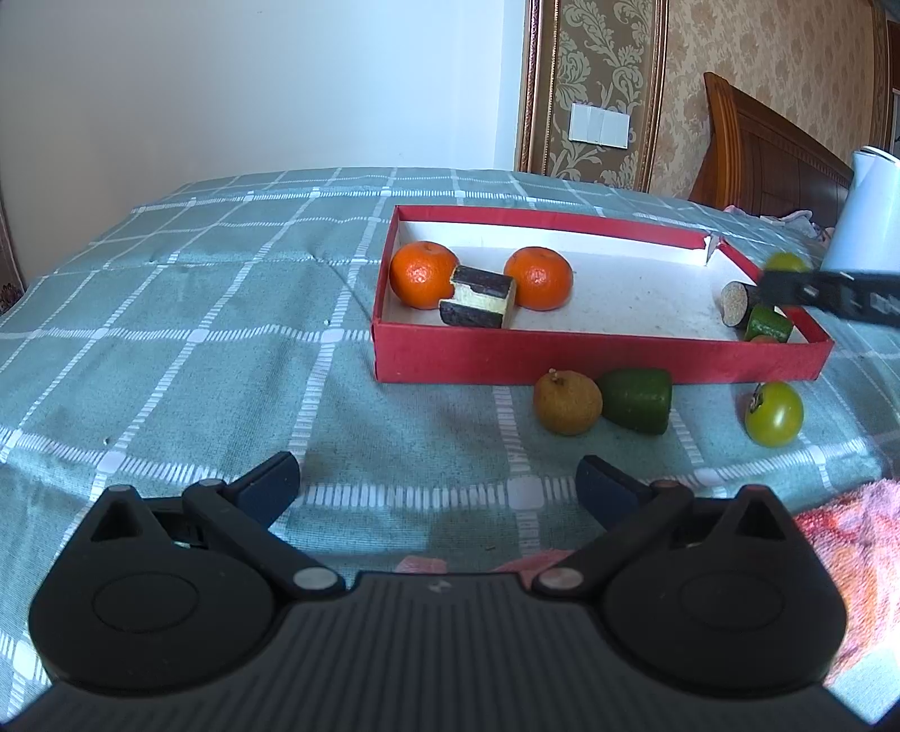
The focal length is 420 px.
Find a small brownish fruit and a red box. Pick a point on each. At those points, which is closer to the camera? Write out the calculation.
Small brownish fruit: at (567, 397), depth ~ 16.9 cm
Red box: at (648, 283), depth ~ 31.5 cm
Compare the depths: 16.9 < 31.5
Answer: small brownish fruit
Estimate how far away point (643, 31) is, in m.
0.69
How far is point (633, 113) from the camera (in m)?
0.82
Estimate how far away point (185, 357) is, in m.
0.21
